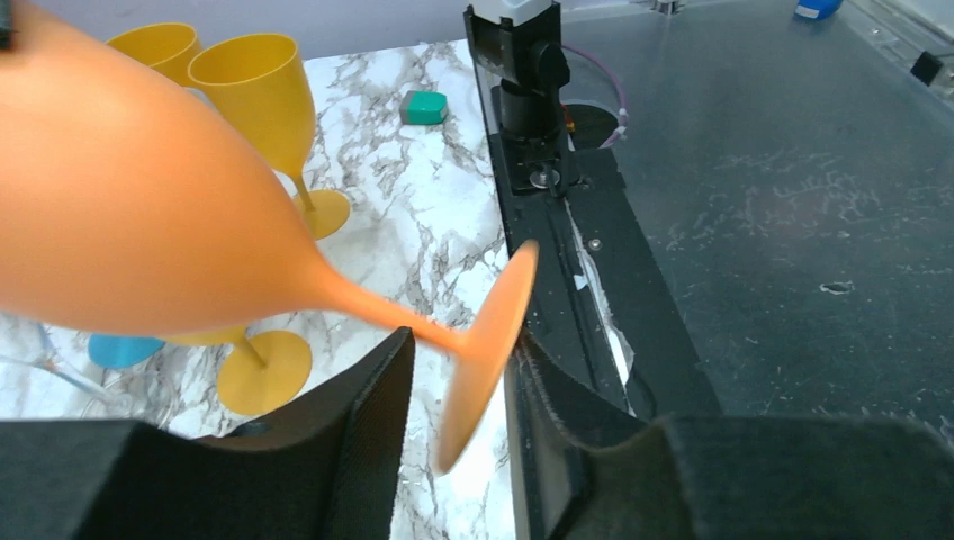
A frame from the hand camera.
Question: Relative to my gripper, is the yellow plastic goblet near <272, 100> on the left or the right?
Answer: Left

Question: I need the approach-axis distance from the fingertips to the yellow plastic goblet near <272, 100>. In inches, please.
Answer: Roughly 10.1 in

